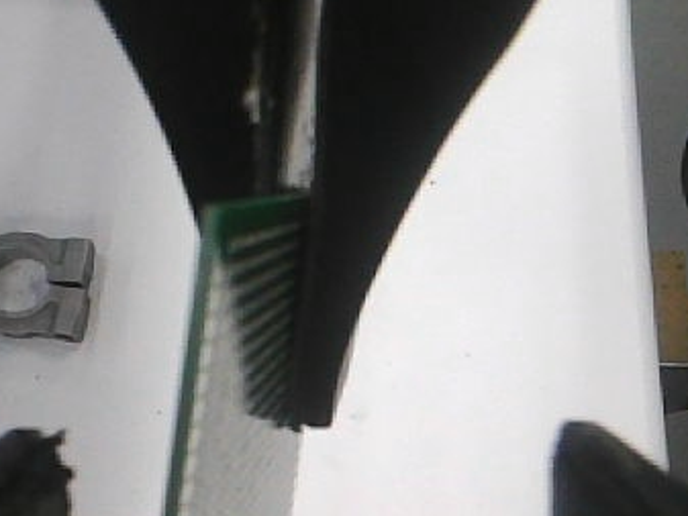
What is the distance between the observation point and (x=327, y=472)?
0.359 metres

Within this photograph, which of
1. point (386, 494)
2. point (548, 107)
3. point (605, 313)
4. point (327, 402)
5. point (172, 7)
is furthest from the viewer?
point (548, 107)

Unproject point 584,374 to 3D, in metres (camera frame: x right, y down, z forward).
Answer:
(0.089, 0.043, 0.374)

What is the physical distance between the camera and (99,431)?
0.363m

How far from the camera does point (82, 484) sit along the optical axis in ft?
1.168

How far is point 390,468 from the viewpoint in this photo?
0.360 meters

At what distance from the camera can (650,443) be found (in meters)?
0.367

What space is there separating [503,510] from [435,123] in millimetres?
268

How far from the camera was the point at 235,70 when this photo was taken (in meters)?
0.113

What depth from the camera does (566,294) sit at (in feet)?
1.267

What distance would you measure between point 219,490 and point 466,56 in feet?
0.182

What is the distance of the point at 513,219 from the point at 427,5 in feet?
0.983

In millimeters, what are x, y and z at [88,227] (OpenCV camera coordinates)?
(-101, -12, 394)

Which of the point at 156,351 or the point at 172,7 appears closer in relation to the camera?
the point at 172,7

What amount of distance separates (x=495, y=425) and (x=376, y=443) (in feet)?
0.143

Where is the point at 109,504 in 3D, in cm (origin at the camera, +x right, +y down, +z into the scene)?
(-8.4, 8.8, 35.4)

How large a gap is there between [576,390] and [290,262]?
27.1cm

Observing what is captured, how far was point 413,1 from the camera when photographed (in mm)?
104

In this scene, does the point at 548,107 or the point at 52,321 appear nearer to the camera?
the point at 52,321

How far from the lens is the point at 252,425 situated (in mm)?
125

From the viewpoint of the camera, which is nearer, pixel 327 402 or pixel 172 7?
pixel 172 7

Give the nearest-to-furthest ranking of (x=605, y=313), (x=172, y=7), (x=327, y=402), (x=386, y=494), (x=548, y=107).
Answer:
1. (x=172, y=7)
2. (x=327, y=402)
3. (x=386, y=494)
4. (x=605, y=313)
5. (x=548, y=107)
